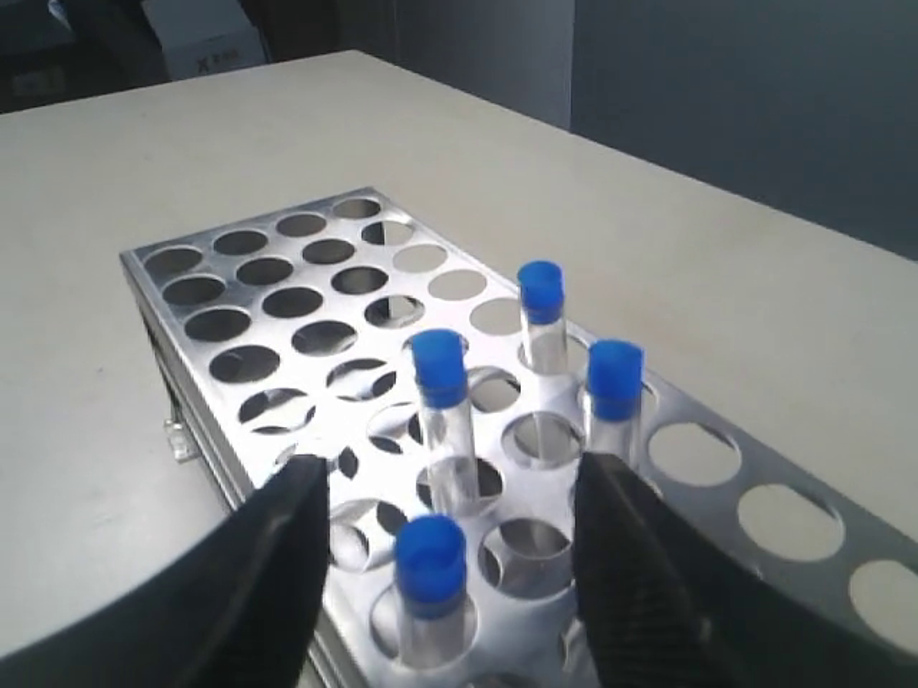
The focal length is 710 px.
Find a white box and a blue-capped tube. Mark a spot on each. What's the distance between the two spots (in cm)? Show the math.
White box: at (208, 36), depth ≈ 146.1 cm
Blue-capped tube: at (438, 350), depth ≈ 15.6 cm
Gap across the image ≈ 76.7 cm
Depth gap = 146.1 − 15.6 = 130.5 cm
Straight-line distance = √(gap across the image² + depth gap²) = √(76.7² + 130.5²) = 151.4 cm
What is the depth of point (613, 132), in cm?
103.2
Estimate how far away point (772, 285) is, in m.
0.399
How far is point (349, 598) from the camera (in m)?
0.147
